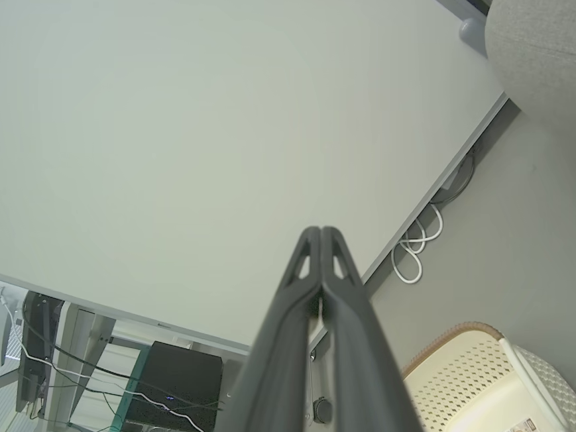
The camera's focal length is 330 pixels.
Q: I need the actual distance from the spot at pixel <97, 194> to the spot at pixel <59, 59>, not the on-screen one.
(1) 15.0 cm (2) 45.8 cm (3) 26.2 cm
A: 3
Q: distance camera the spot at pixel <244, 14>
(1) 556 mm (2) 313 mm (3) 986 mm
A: 1
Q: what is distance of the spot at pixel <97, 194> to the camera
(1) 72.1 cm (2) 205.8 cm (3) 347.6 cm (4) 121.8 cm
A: 1
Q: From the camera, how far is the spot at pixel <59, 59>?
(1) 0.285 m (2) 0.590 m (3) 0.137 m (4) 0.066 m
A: 2
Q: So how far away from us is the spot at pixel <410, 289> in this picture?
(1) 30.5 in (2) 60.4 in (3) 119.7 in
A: 1
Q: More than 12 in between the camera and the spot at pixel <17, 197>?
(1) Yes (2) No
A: 1
